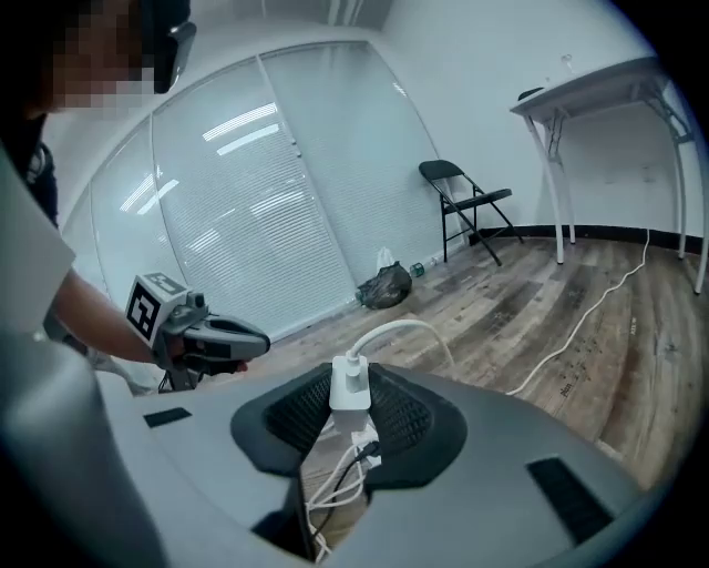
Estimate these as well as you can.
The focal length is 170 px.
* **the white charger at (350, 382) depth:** 9 centimetres.
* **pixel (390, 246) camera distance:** 124 centimetres.
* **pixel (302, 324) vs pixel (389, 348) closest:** Pixel (389, 348).
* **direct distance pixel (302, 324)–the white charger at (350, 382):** 115 centimetres.
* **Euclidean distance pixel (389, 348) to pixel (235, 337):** 58 centimetres.
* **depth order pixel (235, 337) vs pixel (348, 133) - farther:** Pixel (348, 133).
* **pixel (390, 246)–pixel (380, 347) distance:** 81 centimetres.
